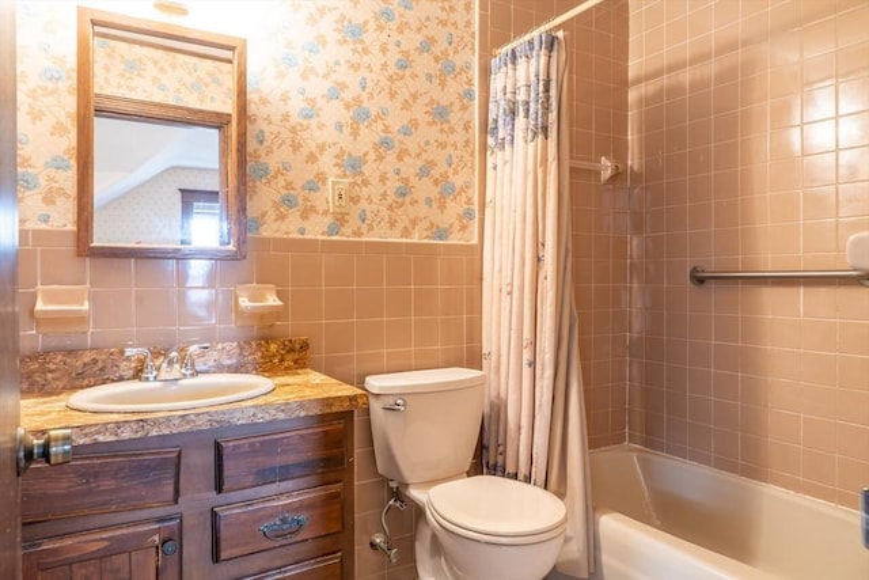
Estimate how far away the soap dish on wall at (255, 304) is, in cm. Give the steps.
Edge pixels: (233, 304), (284, 304)
Physical size: about 15.6 cm
Size in pixels = 284 - 233 = 51 px
Focal length: about 540 px
Depth = focal length * physical size / size in pixels = 540 * 15.6 / 51 = 165.2 cm
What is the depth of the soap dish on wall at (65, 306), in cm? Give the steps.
Edge pixels: (33, 309), (90, 309)
Physical size: about 14.9 cm
Size in pixels = 90 - 33 = 57 px
Depth = focal length * physical size / size in pixels = 540 * 14.9 / 57 = 141.2 cm
